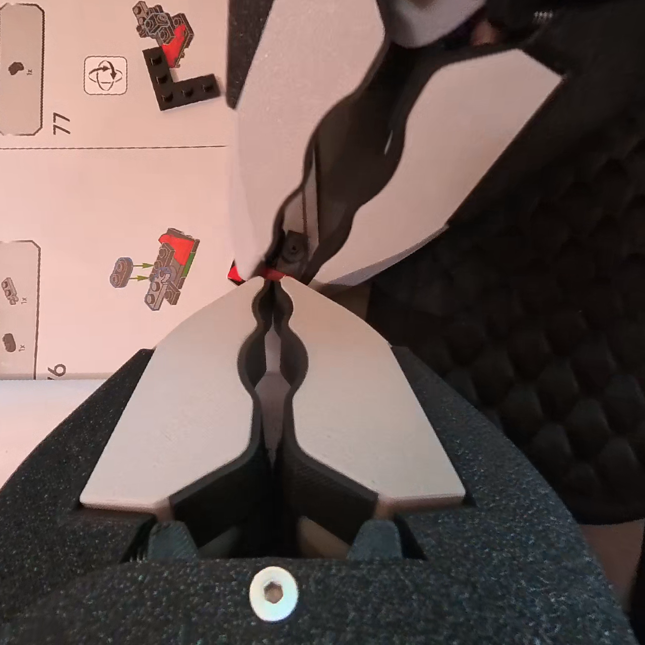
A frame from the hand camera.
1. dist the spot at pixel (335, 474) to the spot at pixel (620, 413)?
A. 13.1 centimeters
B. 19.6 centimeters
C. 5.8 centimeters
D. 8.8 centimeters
A. 13.1 centimeters
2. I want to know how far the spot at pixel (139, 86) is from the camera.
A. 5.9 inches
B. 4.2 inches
A. 5.9 inches
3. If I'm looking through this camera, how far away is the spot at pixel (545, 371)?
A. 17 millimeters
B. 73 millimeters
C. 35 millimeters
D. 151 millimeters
D. 151 millimeters
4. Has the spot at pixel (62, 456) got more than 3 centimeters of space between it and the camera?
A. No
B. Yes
B. Yes
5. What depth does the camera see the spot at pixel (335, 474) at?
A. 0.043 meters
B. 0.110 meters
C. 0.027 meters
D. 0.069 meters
D. 0.069 meters
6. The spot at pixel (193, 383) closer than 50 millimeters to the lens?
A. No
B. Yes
A. No
